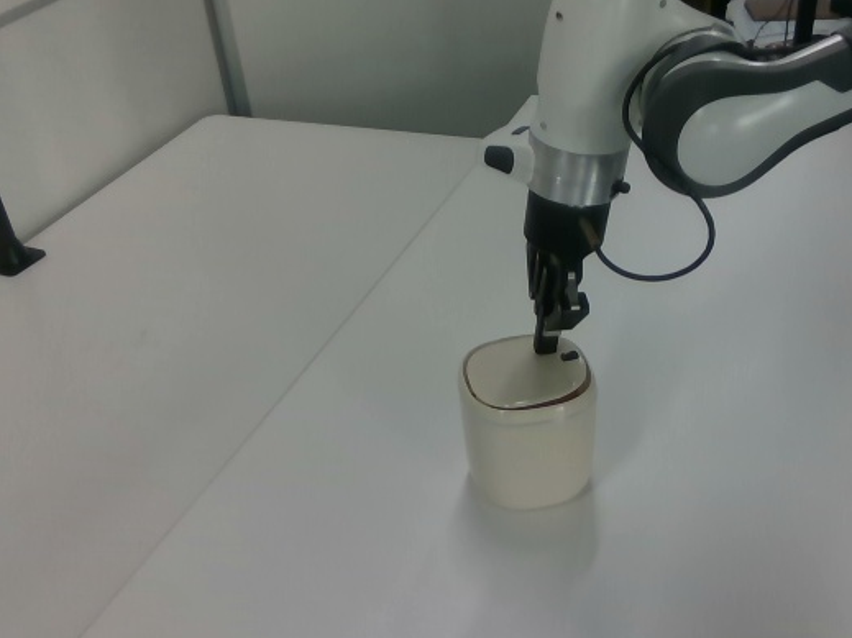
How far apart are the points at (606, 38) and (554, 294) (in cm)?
24.5
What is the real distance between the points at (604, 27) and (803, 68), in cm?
15.1
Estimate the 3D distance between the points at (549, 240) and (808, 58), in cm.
26.5
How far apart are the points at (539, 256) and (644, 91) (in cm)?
19.9
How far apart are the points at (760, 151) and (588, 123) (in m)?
0.147
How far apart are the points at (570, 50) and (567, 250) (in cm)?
17.9
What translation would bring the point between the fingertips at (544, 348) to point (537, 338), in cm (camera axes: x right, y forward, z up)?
-0.8, -1.6, 0.9
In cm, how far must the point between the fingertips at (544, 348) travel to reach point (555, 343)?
2.2
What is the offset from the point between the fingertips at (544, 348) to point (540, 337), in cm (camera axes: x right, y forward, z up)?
-0.5, -1.9, 1.1
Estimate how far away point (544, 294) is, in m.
0.931
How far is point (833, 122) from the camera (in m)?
0.725
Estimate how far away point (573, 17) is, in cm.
76.4
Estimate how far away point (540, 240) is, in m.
0.886
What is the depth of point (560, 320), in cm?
91.3
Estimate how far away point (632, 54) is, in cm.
77.7
